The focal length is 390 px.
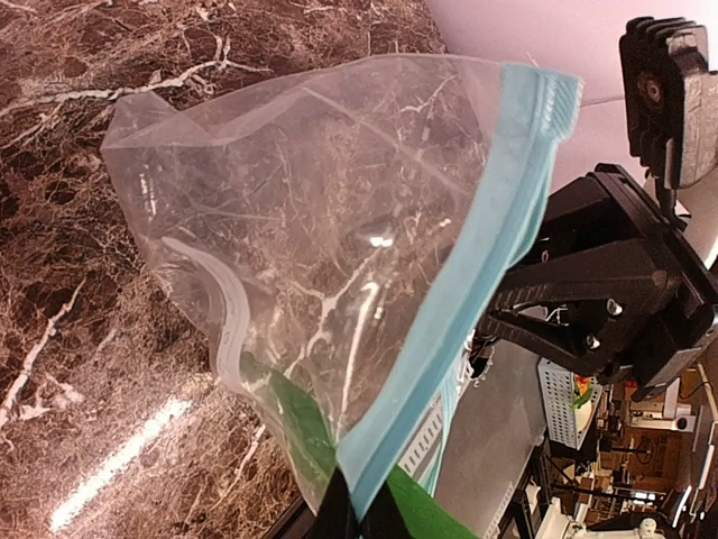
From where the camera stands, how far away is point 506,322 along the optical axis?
0.139 m

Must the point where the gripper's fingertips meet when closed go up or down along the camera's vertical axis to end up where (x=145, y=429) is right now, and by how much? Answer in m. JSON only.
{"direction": "down", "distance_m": 0.049}

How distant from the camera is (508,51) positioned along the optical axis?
51.8cm

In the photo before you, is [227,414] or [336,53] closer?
[227,414]

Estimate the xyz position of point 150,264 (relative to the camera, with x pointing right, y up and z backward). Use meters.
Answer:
(-0.126, 0.004, -0.222)

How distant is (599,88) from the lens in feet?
1.533

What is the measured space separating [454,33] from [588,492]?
4.612 meters

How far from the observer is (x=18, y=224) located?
0.533 feet

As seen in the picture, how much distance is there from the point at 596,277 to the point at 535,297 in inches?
0.92

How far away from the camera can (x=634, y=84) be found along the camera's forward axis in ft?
0.327

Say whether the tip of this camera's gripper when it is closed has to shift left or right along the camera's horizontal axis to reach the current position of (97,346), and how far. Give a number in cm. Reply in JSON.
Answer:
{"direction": "left", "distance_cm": 15.4}

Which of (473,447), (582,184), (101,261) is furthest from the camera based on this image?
(473,447)

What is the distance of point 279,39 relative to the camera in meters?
0.296

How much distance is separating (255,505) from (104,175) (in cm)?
26.5

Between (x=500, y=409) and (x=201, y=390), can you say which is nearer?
(x=201, y=390)

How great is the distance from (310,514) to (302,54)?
0.418 metres

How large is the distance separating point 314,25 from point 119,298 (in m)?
0.302

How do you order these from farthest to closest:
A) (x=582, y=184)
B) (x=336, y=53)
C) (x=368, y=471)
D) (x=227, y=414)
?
1. (x=336, y=53)
2. (x=227, y=414)
3. (x=582, y=184)
4. (x=368, y=471)

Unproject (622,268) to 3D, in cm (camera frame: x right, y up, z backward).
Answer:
(9.6, 0.1, -11.2)

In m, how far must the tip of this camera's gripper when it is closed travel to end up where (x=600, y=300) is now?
0.108

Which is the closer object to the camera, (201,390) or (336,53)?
(201,390)

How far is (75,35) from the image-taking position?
176mm

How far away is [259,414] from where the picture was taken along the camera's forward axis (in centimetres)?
26.9

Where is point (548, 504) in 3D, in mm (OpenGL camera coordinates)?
(512, -602, -773)

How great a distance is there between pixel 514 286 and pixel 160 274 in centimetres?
20.5

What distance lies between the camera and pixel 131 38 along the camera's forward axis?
0.674 ft

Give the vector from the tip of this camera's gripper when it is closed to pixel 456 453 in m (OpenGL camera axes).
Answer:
(0.143, -0.194, -0.379)
